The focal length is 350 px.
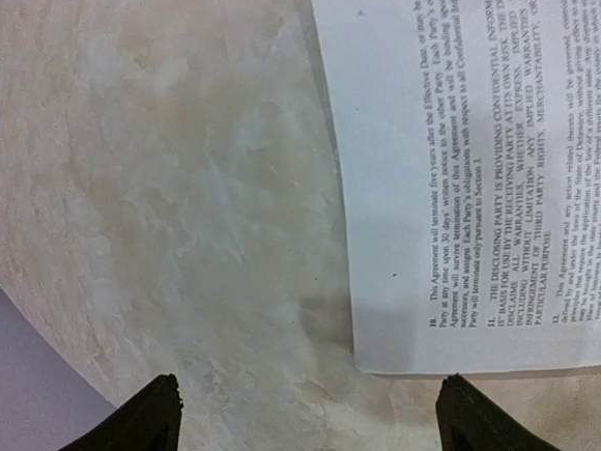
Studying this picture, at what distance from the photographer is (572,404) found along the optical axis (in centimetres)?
12.9

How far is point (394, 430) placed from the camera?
0.173 m

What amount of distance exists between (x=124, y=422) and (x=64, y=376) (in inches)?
15.45

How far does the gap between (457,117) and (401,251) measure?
0.187 feet

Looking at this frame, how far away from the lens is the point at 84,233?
22.4 cm

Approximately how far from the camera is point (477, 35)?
0.322 feet

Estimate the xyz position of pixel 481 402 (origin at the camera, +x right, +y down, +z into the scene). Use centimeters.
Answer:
(4.5, 4.5, 7.4)

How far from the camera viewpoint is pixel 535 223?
0.380 feet

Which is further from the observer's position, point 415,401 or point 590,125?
point 415,401

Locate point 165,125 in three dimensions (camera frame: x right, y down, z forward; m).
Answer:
(-0.071, -0.052, 0.172)

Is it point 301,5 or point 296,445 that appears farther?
point 296,445

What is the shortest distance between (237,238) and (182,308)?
0.067m

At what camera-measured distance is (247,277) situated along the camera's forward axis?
177 millimetres

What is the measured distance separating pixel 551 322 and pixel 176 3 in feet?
0.768

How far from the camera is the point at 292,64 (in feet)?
0.454

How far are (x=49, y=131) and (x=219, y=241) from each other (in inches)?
6.77

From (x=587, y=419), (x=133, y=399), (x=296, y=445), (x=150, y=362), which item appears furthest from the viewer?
(x=150, y=362)

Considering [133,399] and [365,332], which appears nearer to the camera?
[133,399]

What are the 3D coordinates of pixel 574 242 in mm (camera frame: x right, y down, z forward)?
(109, 7, 111)

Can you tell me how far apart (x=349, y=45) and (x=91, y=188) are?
18.8cm

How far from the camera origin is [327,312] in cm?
16.6

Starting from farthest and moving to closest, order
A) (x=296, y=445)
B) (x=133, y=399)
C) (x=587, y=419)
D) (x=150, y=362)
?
(x=150, y=362)
(x=296, y=445)
(x=587, y=419)
(x=133, y=399)

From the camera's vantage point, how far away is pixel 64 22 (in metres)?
0.182
